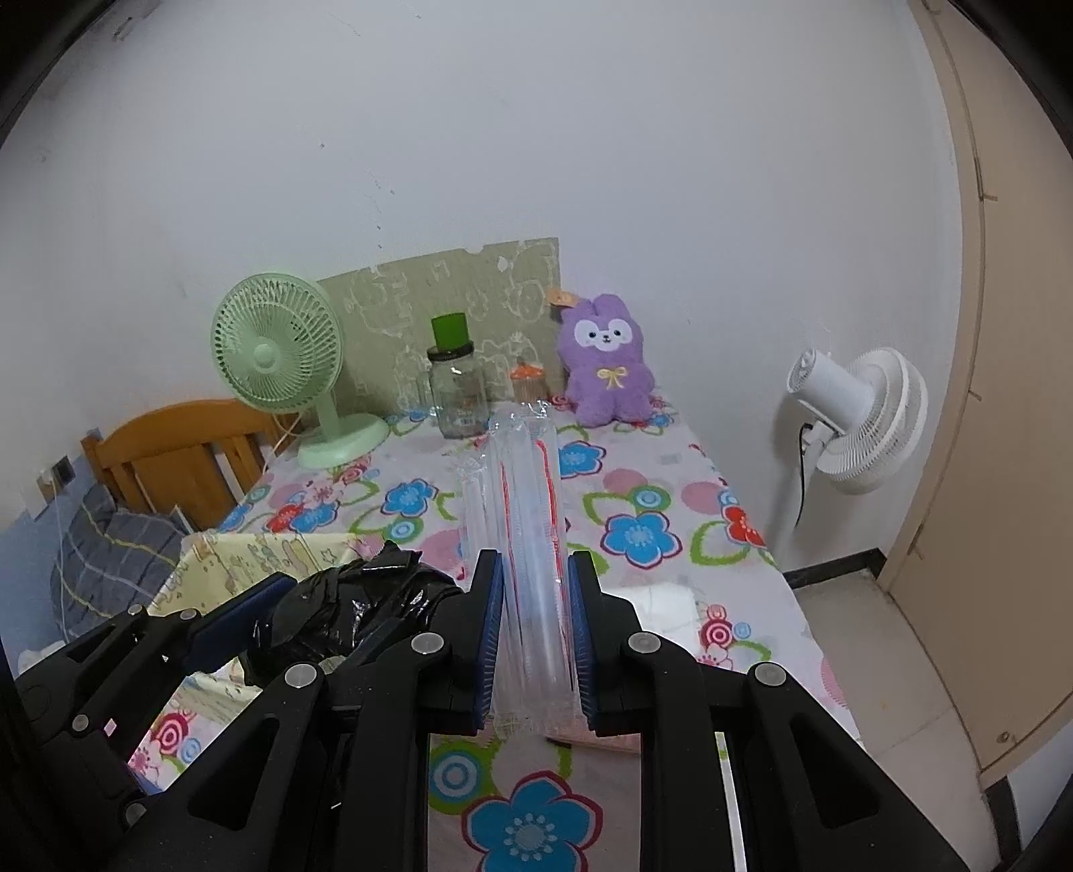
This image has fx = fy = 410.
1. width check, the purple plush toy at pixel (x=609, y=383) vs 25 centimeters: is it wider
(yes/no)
No.
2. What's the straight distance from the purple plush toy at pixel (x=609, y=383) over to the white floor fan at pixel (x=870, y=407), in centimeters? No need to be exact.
48 centimeters.
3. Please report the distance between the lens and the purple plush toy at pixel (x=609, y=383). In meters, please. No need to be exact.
0.60 meters.
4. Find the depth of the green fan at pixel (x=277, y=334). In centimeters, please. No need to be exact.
46 centimeters.
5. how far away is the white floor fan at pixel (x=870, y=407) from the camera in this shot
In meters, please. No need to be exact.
0.54 meters.
